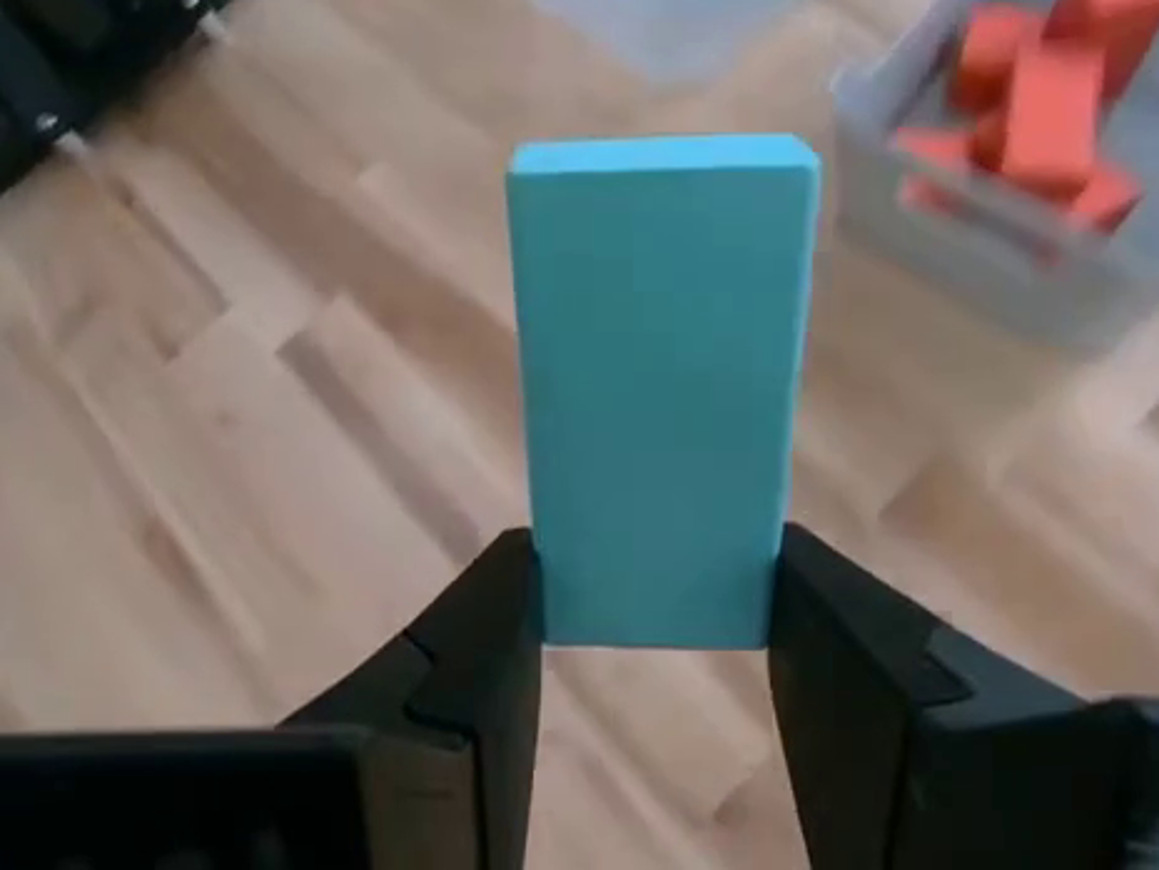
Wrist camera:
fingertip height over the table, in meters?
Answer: 0.212 meters
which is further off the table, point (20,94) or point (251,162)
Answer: point (20,94)
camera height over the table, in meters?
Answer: 0.320 meters
